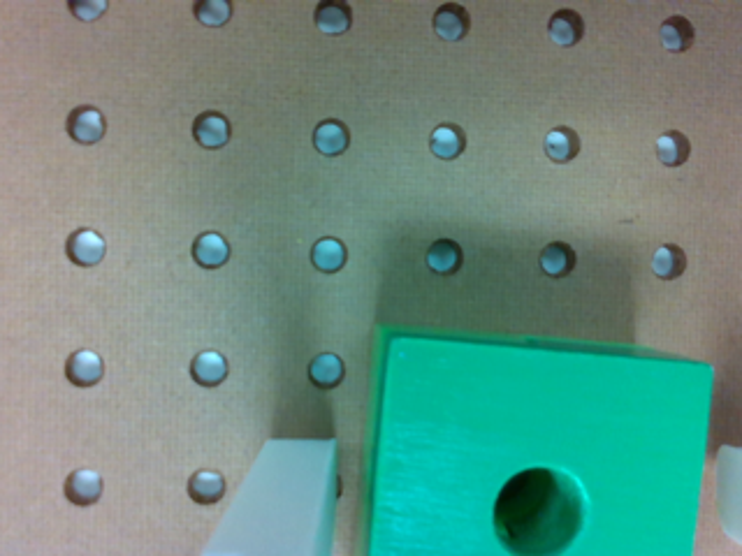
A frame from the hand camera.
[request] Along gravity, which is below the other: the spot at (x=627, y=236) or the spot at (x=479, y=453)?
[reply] spot at (x=627, y=236)
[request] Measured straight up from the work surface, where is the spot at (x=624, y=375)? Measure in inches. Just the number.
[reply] 1.2
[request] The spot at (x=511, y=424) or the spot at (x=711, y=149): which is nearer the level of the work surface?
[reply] spot at (x=711, y=149)
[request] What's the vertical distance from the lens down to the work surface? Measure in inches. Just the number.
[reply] 6.1
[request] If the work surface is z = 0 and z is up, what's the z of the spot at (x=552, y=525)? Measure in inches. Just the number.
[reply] 0.9
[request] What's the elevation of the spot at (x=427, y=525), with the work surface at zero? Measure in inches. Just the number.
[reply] 1.2
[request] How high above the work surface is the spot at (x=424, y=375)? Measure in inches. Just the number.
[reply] 1.2
